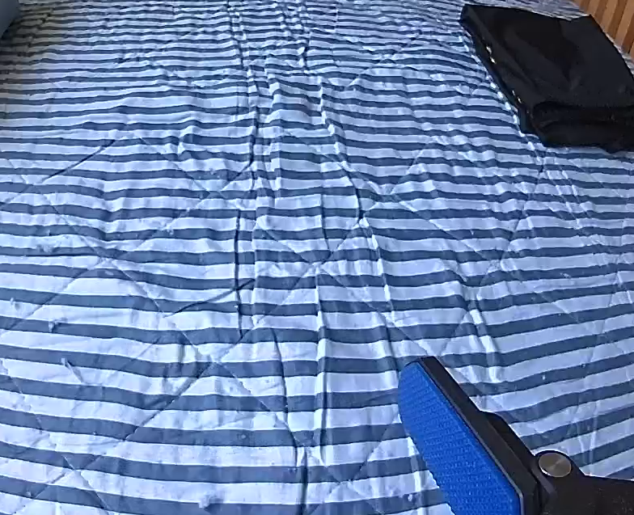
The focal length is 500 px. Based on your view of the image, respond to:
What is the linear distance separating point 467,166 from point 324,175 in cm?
13.7

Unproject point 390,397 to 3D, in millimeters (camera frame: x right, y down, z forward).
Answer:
(46, 82, 289)

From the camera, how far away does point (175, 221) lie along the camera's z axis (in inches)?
13.83

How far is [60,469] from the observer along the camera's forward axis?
0.752 ft

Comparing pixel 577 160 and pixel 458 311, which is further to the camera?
pixel 577 160

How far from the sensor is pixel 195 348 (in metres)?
0.29

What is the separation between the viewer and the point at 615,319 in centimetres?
35.1

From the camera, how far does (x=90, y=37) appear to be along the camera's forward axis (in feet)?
1.69

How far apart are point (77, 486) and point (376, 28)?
0.59m

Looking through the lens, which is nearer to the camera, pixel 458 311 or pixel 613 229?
pixel 458 311

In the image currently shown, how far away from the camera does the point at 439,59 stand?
1.839 ft

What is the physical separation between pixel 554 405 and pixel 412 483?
4.47 inches

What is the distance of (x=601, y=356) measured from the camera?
328 mm

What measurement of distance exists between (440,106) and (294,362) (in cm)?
32.7

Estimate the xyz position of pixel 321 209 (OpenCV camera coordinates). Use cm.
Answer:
(0.4, -3.5, 37.6)

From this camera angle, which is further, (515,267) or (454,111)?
(454,111)

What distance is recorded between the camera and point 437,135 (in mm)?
464

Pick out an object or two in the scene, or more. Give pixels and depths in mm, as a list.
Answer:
- striped quilt (231, 158): 400 mm
